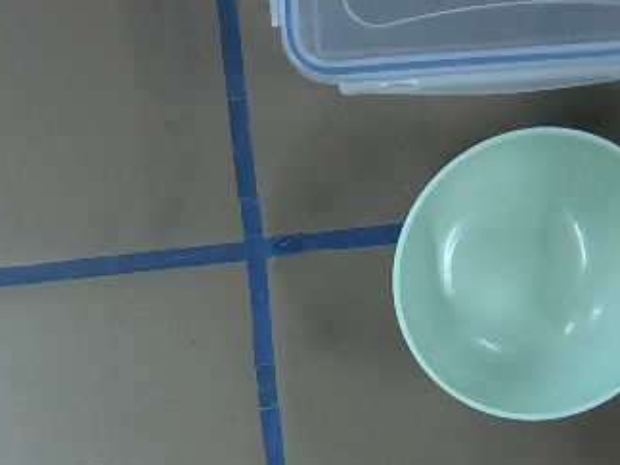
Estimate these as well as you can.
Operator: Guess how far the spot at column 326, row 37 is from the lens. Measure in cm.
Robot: 38.6cm
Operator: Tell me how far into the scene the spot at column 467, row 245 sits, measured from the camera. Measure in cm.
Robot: 46.5cm
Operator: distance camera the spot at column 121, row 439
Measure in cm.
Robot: 46.0cm
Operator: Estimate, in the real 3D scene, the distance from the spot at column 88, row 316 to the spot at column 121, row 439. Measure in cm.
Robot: 6.8cm
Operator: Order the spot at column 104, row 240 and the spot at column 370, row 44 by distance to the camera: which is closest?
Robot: the spot at column 370, row 44
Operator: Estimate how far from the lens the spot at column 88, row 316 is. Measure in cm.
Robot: 45.5cm
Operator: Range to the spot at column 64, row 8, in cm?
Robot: 44.7cm
